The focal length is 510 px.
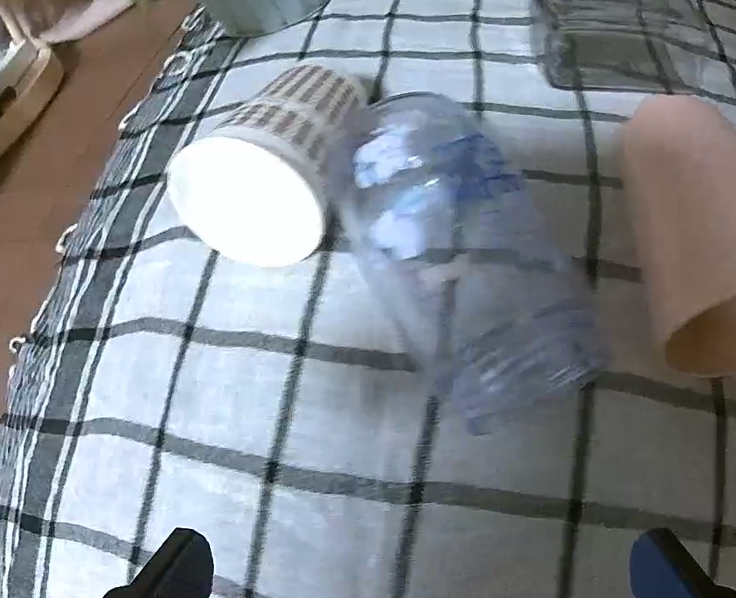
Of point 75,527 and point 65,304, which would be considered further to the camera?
point 65,304

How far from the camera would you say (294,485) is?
19.1 centimetres

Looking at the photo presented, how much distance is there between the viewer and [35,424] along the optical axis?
0.24m

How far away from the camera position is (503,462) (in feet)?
0.59

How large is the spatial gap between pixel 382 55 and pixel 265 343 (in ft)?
0.69

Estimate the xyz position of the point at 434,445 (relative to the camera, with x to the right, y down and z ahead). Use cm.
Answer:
(2.5, 5.6, 18.8)

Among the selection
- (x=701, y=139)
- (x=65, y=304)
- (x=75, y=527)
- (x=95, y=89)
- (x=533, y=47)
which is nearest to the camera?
(x=701, y=139)

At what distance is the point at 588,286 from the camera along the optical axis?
20.6cm

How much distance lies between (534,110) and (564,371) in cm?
17.6

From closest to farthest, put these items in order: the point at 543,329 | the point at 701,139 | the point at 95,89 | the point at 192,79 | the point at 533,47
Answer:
the point at 543,329
the point at 701,139
the point at 533,47
the point at 192,79
the point at 95,89

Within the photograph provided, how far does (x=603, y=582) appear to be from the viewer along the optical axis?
148mm

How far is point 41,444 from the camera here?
0.23 metres

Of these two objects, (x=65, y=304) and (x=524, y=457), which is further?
(x=65, y=304)

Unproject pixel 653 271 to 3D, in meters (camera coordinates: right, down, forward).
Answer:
(0.101, -0.013, 0.163)

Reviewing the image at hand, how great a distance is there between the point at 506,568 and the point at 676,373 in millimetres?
105

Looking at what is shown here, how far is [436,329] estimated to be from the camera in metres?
0.15

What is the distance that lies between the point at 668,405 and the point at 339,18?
1.127ft

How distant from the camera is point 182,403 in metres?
0.22

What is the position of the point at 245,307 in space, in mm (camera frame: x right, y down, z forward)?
(-58, 3, 236)

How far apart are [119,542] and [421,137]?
0.693 feet

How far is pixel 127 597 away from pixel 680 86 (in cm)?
35.6

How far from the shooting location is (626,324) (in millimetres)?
194

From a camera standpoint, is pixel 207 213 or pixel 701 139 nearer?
pixel 701 139
